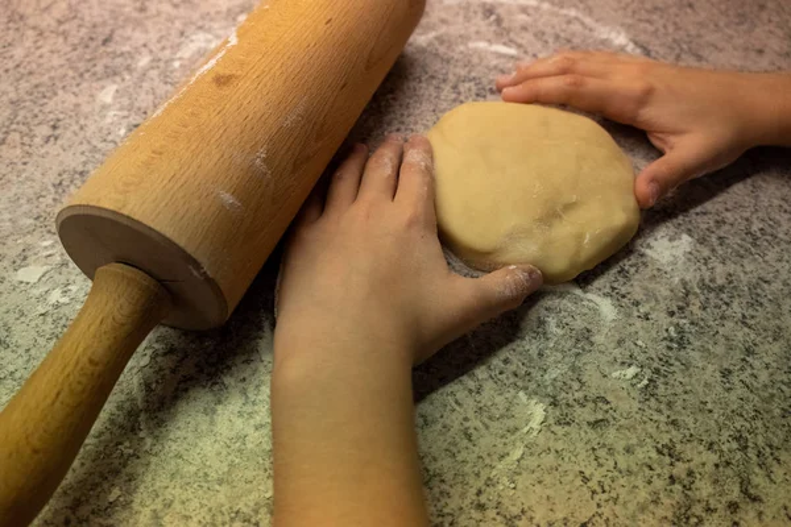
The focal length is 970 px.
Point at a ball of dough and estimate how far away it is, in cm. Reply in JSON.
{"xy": [531, 187], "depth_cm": 44.5}
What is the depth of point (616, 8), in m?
0.584
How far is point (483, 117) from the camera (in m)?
0.471
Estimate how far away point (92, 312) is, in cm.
37.5
